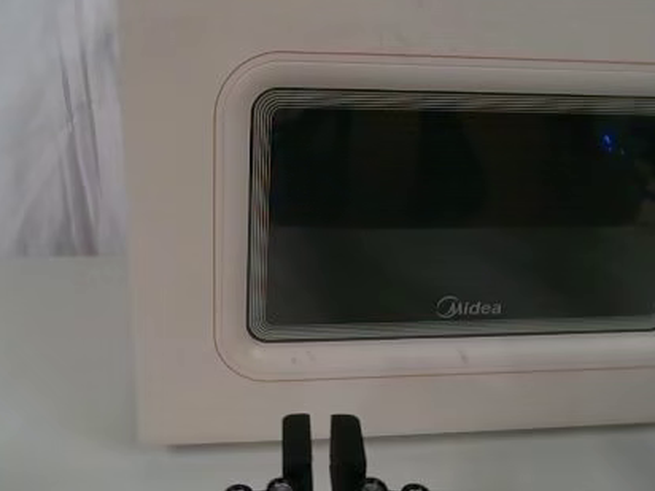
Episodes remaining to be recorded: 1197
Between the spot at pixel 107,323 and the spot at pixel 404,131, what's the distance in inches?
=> About 11.2 inches
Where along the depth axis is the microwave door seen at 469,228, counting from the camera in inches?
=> About 12.1 inches
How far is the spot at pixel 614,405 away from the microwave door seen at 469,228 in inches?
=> About 5.6 inches
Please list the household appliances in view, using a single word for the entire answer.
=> Microwave
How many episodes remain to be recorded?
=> There are 1197 episodes remaining to be recorded.
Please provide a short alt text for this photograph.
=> A pale Midea microwave with a dark window stands on a white surface in front of a gripper.
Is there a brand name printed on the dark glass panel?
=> Yes, there is.
